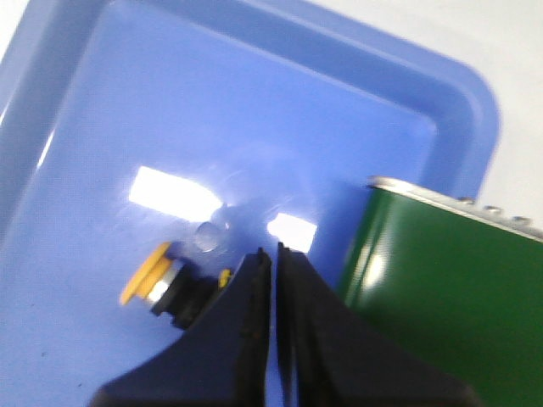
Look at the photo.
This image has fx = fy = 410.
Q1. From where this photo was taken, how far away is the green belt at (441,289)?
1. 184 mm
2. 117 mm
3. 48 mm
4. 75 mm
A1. 1. 184 mm

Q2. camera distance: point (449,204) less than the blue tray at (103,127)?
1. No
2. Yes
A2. 2. Yes

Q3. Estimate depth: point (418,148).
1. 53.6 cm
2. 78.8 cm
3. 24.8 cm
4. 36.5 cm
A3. 3. 24.8 cm

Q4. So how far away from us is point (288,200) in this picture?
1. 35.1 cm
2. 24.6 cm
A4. 2. 24.6 cm

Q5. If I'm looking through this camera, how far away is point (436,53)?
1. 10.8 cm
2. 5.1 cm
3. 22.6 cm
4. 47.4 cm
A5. 3. 22.6 cm

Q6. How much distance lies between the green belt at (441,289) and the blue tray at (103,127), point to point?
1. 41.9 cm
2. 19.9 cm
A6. 2. 19.9 cm

